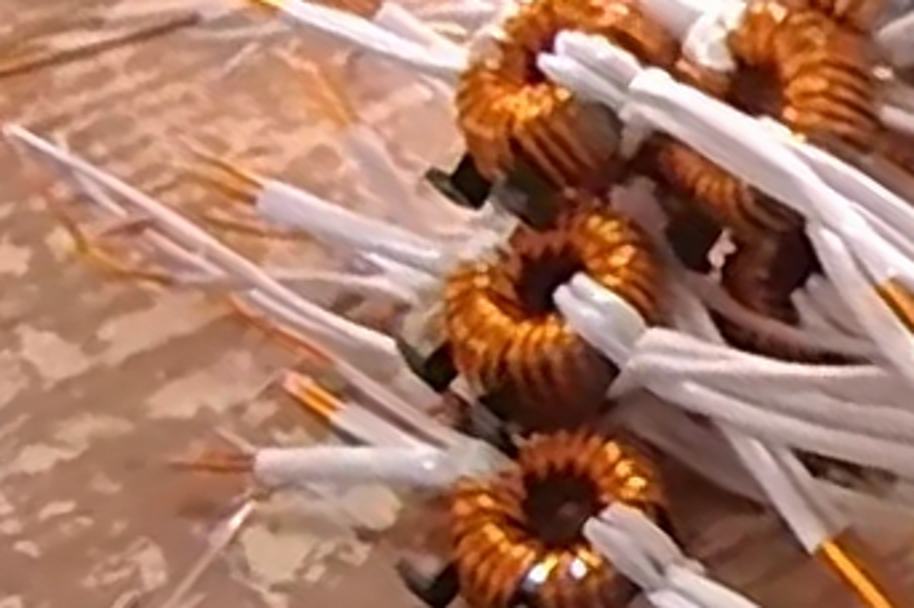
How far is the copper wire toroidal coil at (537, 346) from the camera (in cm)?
60.8
